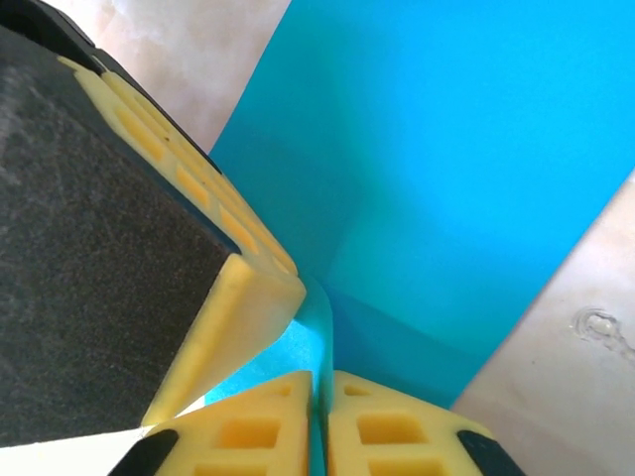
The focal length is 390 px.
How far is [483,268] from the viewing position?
8.2 cm

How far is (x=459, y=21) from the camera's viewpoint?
88 millimetres

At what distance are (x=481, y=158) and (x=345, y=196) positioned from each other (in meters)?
0.03

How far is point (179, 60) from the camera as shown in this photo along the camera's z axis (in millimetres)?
132

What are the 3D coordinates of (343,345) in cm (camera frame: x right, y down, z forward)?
(0.6, 2.5, 9.5)

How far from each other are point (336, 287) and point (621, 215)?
0.06 metres

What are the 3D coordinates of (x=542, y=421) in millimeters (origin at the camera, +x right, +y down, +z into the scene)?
(43, 34, 74)

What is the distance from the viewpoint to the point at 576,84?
77mm

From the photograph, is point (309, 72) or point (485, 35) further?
point (309, 72)

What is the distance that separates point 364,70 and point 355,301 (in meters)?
0.06

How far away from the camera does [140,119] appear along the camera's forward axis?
0.225 ft

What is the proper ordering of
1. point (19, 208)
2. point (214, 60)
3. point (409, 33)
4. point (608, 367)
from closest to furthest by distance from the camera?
point (19, 208) < point (608, 367) < point (409, 33) < point (214, 60)

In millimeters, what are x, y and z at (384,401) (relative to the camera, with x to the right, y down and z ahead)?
(13, 30, 73)

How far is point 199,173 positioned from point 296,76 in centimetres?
4.8

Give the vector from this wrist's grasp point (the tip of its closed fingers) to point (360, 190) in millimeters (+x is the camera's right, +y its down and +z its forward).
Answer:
(10, -48, 3)

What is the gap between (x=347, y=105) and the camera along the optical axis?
10.0 cm

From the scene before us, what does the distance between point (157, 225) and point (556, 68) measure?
0.268 ft

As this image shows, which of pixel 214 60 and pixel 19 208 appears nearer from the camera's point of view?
pixel 19 208

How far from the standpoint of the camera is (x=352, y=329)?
9.4cm

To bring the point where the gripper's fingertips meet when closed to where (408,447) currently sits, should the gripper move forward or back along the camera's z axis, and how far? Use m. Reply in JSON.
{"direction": "back", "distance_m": 0.034}

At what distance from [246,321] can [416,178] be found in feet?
0.16

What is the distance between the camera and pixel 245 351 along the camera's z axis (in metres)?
0.08

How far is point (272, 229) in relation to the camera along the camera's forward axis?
107 mm

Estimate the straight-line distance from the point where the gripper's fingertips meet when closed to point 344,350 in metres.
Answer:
0.01

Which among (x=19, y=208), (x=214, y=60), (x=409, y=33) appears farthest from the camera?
(x=214, y=60)

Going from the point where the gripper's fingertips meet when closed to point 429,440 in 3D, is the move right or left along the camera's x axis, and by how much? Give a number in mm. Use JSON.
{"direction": "right", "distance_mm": 17}

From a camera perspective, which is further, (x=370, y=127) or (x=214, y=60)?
(x=214, y=60)
